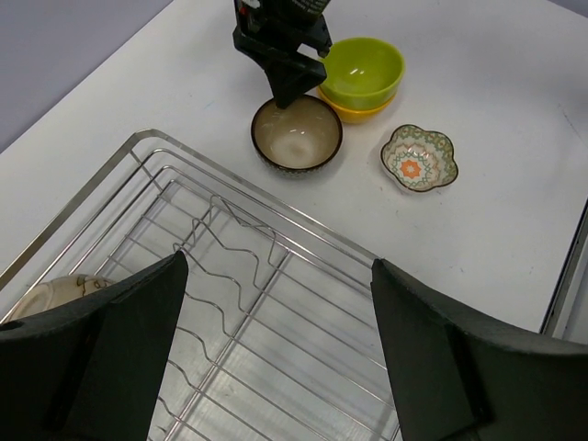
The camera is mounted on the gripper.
Q: Left or right: which lateral move takes the gripper away from the orange bowl near (x=352, y=117)?
A: Left.
Q: Hey, quick one: is the lime-green bowl near (x=364, y=66) or the rack near (x=277, y=357) closer to the gripper's fingertips?
A: The rack.
Q: in the photo, does the orange bowl near (x=352, y=117) have to go down or up to get to the rack near (x=277, y=357)?
A: Down.
Q: Does 6 inches of forward motion undershoot the orange bowl near (x=352, y=117), in terms of where the gripper's fingertips end up?
A: Yep.
